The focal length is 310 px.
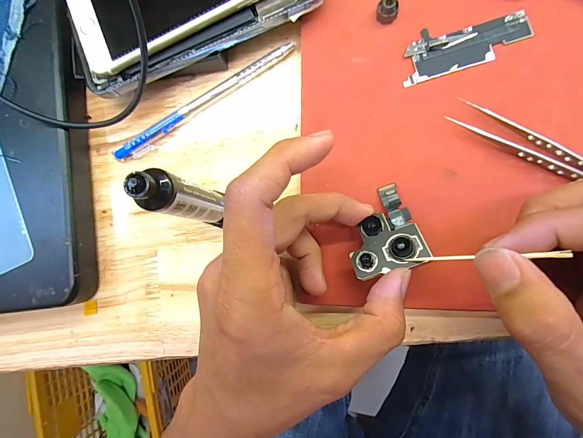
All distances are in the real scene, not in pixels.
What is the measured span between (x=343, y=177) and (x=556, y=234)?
0.340 feet

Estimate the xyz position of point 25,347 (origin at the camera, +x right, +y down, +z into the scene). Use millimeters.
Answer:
(-187, 90, 217)

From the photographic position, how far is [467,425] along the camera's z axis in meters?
0.330

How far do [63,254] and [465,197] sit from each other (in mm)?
246

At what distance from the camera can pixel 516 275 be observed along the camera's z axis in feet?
0.397

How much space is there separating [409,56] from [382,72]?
0.057ft

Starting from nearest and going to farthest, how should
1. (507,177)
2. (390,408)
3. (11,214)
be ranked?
1. (507,177)
2. (11,214)
3. (390,408)

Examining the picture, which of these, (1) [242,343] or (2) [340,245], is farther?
(2) [340,245]

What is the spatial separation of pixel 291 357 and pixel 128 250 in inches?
5.71

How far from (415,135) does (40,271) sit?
0.246 meters

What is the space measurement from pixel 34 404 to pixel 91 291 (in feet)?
1.981

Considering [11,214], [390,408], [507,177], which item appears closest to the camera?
[507,177]

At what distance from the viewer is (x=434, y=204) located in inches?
7.08

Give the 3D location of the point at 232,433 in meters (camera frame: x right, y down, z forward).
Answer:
(-0.027, 0.099, 0.142)

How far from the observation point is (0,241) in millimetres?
198

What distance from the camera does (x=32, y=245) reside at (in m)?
0.197

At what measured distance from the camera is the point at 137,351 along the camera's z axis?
8.10 inches

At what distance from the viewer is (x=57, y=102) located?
0.200m

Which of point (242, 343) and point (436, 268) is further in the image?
point (436, 268)

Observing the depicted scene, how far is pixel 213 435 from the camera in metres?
0.146

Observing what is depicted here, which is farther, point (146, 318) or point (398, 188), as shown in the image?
point (146, 318)

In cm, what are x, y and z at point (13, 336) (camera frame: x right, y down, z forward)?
(-19.6, 8.3, 21.9)

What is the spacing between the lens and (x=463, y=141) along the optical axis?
17.9 centimetres
